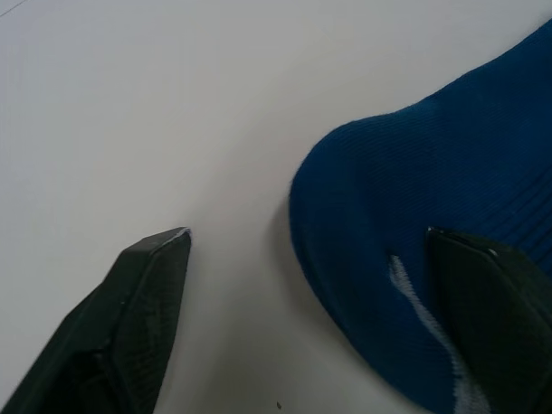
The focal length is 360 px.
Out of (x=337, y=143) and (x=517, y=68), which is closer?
(x=337, y=143)

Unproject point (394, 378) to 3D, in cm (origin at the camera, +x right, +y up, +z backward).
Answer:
(2.5, -3.7, -7.7)

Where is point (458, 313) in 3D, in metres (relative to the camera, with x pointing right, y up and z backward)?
(0.039, -0.023, -0.077)

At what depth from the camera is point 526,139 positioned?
0.332ft

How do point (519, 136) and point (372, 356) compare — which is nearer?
point (372, 356)

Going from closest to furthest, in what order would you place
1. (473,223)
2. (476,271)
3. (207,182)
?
1. (476,271)
2. (473,223)
3. (207,182)

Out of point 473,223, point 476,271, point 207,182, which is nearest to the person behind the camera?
point 476,271

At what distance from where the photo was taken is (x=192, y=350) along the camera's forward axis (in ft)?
0.294

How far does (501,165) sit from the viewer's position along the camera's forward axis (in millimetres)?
99

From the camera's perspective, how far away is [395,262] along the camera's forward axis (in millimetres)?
86

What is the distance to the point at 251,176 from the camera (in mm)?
115

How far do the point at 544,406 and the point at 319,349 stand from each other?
0.047 meters

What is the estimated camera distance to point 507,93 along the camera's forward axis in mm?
107

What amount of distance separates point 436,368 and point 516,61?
3.82 inches

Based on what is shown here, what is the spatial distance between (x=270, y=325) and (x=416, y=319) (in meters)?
0.036

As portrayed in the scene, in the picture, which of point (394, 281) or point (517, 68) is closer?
point (394, 281)

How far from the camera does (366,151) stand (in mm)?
88

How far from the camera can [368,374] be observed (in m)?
0.083

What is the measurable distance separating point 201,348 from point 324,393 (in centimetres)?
3.2

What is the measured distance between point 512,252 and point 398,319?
26mm

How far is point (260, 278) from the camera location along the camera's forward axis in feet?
0.325

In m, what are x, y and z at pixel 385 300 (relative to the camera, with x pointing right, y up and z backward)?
(0.024, -0.020, -0.079)

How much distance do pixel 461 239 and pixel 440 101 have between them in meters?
0.047
